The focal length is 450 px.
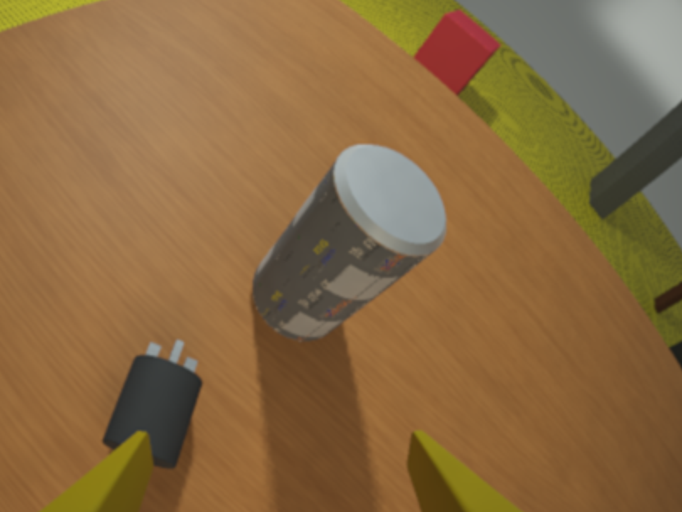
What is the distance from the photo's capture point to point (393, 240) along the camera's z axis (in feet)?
0.651

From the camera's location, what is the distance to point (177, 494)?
20.5cm

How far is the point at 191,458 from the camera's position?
0.218 metres

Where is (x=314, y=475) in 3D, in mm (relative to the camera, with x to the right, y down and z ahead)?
(-13, 131, 248)

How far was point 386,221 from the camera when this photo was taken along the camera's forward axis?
20.0 centimetres

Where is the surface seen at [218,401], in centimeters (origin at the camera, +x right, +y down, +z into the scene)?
(-6.9, 8.4, 24.3)

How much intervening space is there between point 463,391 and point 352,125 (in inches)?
10.67

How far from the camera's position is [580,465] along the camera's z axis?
1.215ft

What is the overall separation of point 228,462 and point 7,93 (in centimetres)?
31.2

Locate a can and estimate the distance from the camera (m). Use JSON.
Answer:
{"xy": [349, 243], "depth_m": 0.205}

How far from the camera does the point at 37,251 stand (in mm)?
226

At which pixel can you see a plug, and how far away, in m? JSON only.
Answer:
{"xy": [155, 405], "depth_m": 0.185}

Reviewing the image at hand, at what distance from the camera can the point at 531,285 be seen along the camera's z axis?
460mm

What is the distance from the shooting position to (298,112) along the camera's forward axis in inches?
16.14
